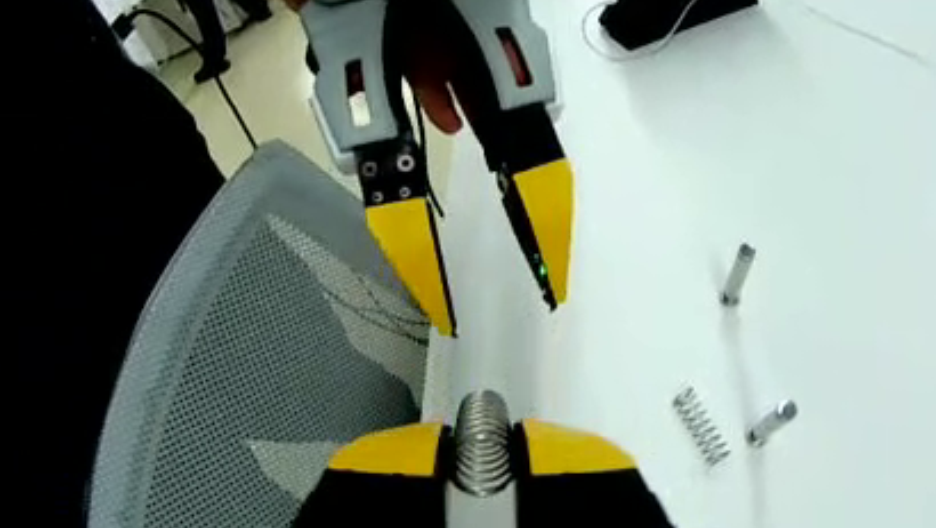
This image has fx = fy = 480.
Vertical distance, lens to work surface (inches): 12.0
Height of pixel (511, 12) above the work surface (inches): 8.8
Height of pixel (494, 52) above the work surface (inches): 8.5
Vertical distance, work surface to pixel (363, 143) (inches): 8.3
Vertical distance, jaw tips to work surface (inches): 6.8
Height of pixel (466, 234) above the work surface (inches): 0.0
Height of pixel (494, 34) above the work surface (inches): 8.6
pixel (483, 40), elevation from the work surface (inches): 8.6
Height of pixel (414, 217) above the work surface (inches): 7.6
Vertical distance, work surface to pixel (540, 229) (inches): 7.1
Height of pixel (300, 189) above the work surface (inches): 4.4
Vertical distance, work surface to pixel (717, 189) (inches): 0.0
